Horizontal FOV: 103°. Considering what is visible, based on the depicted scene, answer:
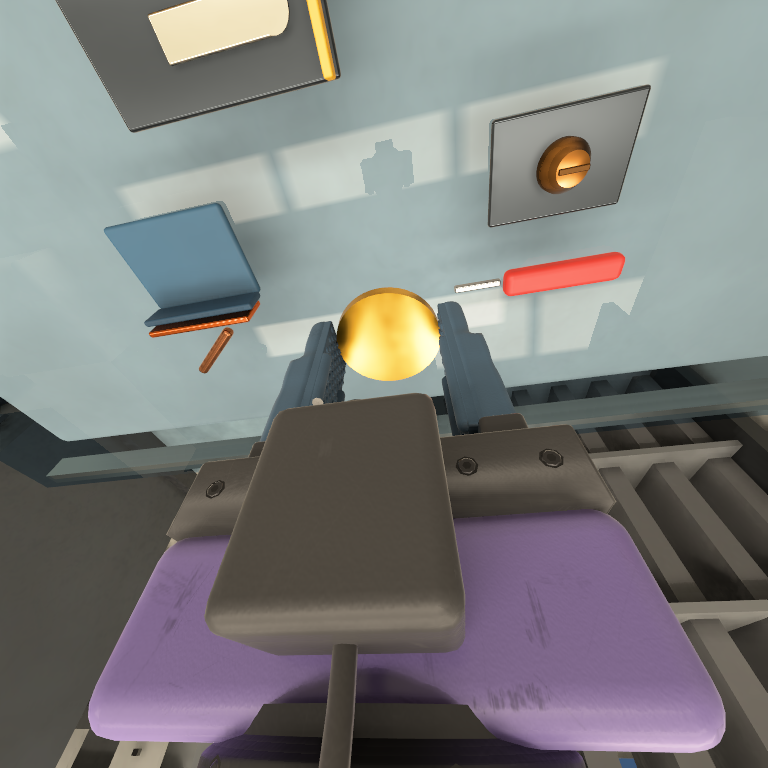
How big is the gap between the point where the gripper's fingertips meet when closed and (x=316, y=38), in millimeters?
246

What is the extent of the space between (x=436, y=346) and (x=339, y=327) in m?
0.049

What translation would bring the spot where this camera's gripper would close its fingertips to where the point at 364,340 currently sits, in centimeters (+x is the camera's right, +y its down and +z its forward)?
(-1.2, 0.3, -0.4)

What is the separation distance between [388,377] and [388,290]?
0.163ft

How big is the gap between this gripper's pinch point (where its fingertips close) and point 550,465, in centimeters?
10.6

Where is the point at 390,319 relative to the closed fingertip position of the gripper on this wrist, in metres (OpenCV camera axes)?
(0.001, -0.006, -0.012)

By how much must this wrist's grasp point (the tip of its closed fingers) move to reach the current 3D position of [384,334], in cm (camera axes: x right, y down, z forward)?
(-0.2, 0.0, -0.6)

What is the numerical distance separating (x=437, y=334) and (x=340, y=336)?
4.8 cm

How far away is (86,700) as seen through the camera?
1499 mm

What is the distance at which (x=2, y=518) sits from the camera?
1293 millimetres

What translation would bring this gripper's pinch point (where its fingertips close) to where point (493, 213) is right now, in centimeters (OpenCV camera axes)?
(11.2, -15.4, 16.2)

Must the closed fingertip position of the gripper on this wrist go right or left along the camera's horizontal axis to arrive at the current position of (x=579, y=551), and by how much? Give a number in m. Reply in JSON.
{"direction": "right", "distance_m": 0.031}

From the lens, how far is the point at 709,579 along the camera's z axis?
826 mm

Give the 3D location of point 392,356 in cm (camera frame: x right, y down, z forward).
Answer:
(0.4, -1.4, 15.9)

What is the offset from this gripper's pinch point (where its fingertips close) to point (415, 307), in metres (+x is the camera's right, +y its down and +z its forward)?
(0.012, -0.010, -0.016)

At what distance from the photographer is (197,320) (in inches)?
14.44

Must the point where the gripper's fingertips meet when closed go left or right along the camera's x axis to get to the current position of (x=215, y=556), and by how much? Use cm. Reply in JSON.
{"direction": "left", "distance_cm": 3.6}

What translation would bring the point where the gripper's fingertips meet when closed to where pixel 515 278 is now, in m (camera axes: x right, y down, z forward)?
(0.150, -0.097, 0.195)

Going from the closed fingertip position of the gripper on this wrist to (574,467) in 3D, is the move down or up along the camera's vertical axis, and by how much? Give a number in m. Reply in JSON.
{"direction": "down", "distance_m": 0.042}

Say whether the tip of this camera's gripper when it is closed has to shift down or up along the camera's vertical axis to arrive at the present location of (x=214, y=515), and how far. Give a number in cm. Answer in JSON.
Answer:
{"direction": "down", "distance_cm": 5.5}
